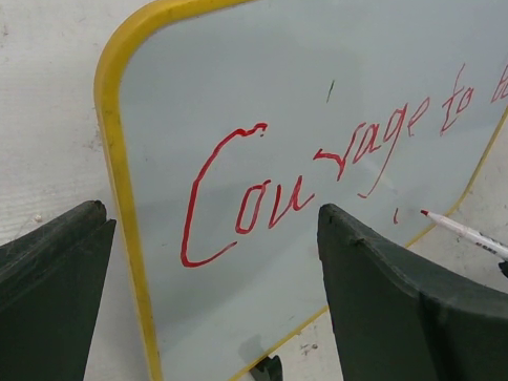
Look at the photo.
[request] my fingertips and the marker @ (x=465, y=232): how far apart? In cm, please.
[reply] ~26.4 cm
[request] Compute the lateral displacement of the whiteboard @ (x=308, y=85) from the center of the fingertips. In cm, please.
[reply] right: 3.8 cm
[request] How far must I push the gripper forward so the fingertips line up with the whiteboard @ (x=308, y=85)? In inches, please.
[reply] ~2.4 in
